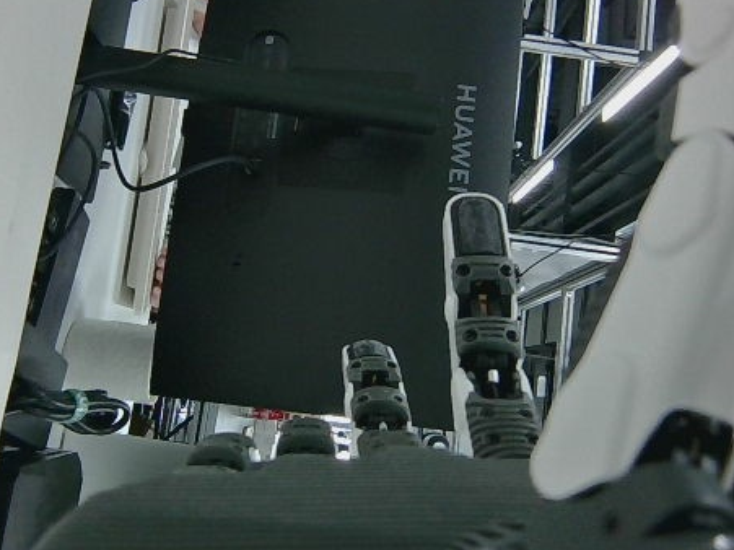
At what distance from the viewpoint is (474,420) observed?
0.18 meters

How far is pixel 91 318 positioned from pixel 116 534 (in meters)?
0.75

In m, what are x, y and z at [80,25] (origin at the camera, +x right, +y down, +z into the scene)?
(-0.181, -0.158, 0.467)

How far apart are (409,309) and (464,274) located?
44.8cm

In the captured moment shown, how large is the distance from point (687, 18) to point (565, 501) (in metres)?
0.07

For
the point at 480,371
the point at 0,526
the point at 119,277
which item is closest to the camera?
the point at 480,371

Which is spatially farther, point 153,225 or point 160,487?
point 153,225

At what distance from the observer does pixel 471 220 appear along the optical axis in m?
0.24

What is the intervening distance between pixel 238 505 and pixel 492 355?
108mm

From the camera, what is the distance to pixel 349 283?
2.208 ft

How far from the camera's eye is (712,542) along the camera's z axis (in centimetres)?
7.6

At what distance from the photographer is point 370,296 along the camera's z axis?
26.38 inches

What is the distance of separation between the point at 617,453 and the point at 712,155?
3.7cm

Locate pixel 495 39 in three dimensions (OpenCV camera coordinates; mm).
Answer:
(119, -219, 710)

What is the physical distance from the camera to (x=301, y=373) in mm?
664

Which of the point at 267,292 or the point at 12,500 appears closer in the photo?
the point at 12,500

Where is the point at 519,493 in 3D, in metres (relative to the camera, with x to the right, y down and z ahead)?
(0.019, 0.028, 0.097)

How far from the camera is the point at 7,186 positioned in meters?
0.40

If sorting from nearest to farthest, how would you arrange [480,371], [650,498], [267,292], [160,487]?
[650,498], [160,487], [480,371], [267,292]

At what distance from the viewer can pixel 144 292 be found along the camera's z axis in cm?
92.3

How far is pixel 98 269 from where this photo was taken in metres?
0.80

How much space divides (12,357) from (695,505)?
0.42 meters

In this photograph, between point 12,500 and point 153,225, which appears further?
point 153,225
